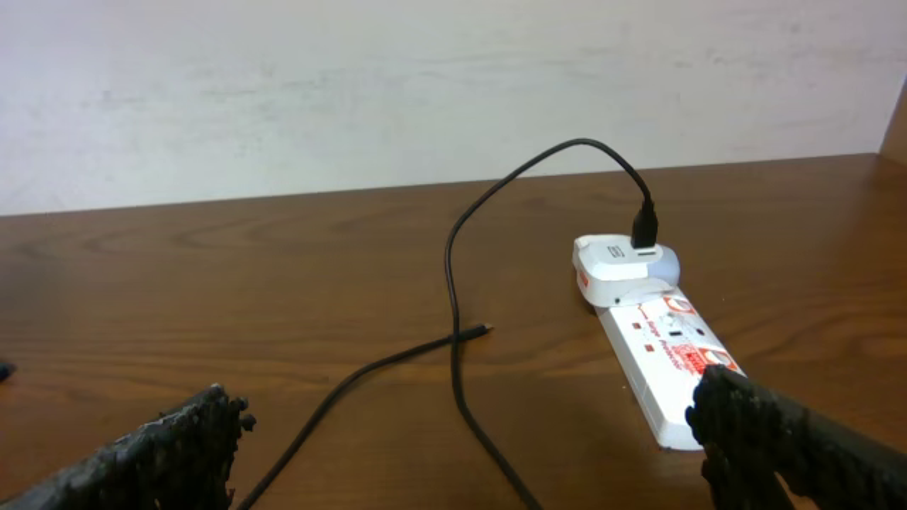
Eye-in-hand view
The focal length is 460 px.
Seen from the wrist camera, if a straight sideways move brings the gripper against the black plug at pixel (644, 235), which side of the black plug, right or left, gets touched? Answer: left
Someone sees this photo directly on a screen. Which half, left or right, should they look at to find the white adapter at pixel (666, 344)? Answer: right
